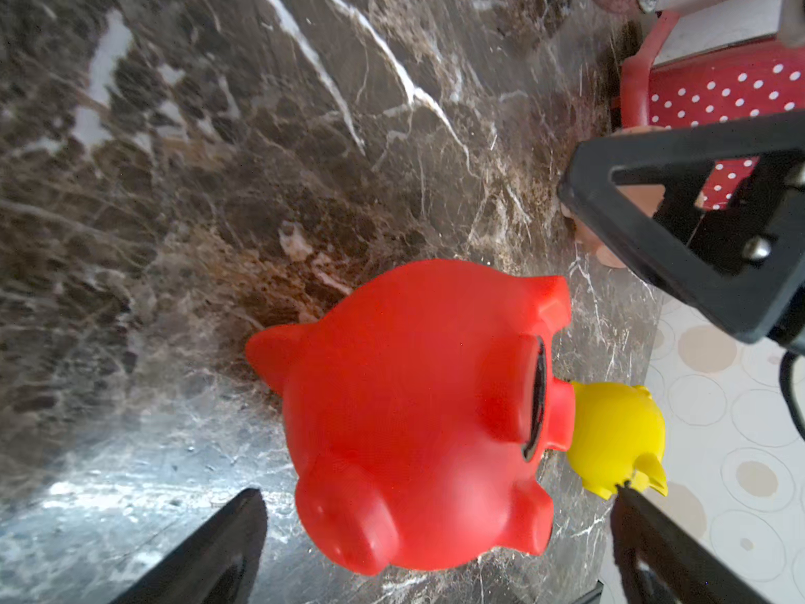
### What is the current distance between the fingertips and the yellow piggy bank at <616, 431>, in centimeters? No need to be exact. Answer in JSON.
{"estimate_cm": 34}

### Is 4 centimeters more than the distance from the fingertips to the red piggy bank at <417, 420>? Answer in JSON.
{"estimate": true}

